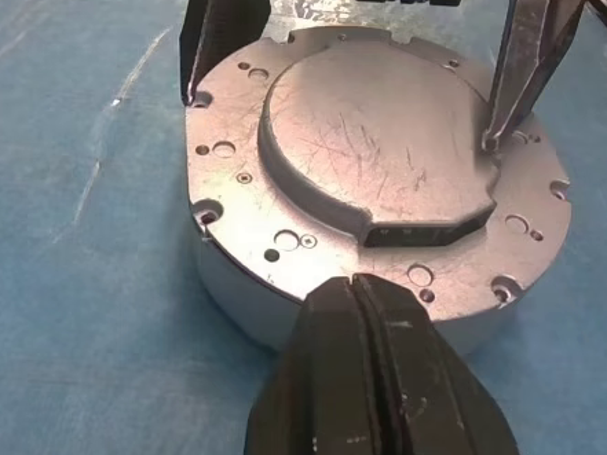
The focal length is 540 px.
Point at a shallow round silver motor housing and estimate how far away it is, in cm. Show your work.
Pixel: (339, 161)
Endpoints: (188, 184), (564, 193)
Size in the image = √((564 - 188)² + (193 - 184)²) = 376 px
Actual size ≈ 9.1 cm
Distance = focal length × actual size / size in the image = 540 × 9.1 / 376 = 13.1 cm
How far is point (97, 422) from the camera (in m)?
0.118
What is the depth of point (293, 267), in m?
0.110
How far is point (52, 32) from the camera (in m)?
0.236
